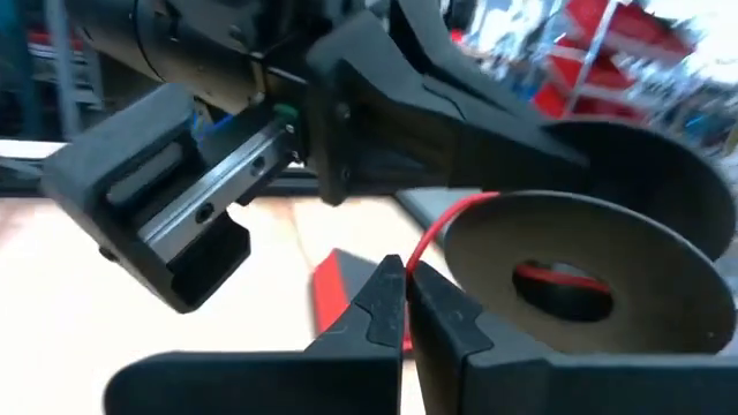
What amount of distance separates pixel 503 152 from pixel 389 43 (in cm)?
4.6

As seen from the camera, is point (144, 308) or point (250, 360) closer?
point (250, 360)

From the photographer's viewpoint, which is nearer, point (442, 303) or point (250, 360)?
point (250, 360)

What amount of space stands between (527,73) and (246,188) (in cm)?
335.4

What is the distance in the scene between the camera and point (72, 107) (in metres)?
1.975

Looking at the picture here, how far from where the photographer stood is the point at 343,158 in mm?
117

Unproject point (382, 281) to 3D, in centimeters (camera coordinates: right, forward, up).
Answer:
(0.3, 8.7, -1.7)

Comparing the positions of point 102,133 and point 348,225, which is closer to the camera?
point 102,133

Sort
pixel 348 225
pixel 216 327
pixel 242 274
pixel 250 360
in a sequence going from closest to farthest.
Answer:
1. pixel 250 360
2. pixel 216 327
3. pixel 242 274
4. pixel 348 225

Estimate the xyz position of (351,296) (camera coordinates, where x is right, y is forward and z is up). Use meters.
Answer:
(-0.017, 0.323, -0.076)

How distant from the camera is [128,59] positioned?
0.494 ft

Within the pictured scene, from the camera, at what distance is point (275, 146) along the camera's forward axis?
109 millimetres

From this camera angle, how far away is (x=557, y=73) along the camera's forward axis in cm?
269.4

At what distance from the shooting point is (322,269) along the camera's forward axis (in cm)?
37.4

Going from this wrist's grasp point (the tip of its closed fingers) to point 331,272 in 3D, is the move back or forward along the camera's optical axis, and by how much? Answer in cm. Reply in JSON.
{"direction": "forward", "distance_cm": 24.6}

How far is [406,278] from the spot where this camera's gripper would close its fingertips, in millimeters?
18

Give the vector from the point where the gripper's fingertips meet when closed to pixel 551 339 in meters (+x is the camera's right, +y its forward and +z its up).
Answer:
(0.050, 0.015, -0.025)

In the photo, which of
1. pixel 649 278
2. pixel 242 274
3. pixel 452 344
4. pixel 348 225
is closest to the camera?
pixel 452 344

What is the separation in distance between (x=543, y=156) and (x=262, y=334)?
0.294 metres

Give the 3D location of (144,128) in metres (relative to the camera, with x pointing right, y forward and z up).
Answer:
(-0.047, 0.077, 0.017)

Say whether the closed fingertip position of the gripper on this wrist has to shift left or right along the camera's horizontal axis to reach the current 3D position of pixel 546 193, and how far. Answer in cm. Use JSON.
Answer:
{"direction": "right", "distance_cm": 3.7}

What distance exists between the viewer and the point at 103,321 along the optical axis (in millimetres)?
304

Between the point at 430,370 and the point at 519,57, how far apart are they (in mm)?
3447

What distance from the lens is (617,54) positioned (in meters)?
2.634

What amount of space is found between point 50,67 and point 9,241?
91.02 inches

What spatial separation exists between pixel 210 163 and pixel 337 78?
40mm

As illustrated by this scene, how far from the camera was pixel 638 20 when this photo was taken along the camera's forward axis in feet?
8.200
